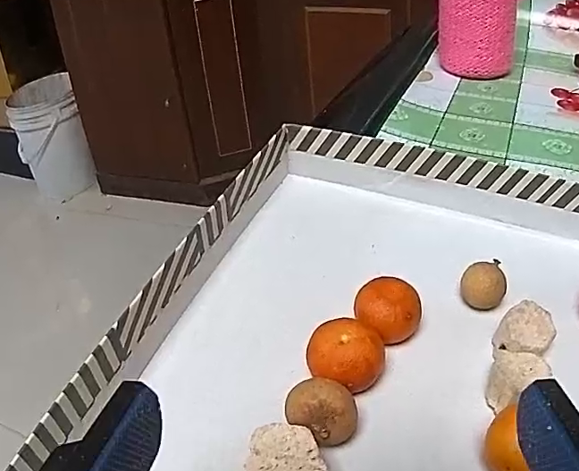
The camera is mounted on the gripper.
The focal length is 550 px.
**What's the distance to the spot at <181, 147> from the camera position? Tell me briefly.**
The spot at <181, 147> appears at a camera distance of 1605 millimetres.

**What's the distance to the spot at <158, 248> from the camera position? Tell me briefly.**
The spot at <158, 248> appears at a camera distance of 1576 millimetres.

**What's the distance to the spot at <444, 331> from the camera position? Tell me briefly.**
The spot at <444, 331> appears at a camera distance of 253 millimetres.

